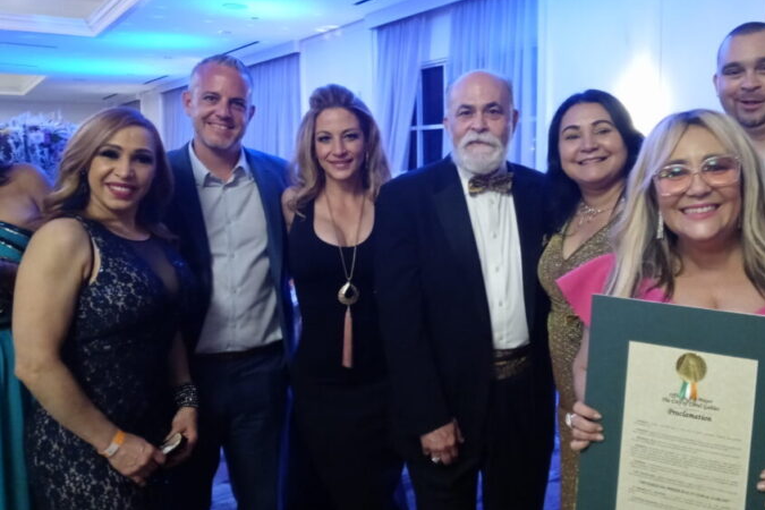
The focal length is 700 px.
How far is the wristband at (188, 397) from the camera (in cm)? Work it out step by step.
Edge pixels: (186, 382), (186, 407)
Actual span ≈ 5.6 cm
Span in pixels = 407 − 382 = 25 px
Distance from the camera = focal length × actual span / span in pixels = 700 × 5.6 / 25 = 156.8 cm
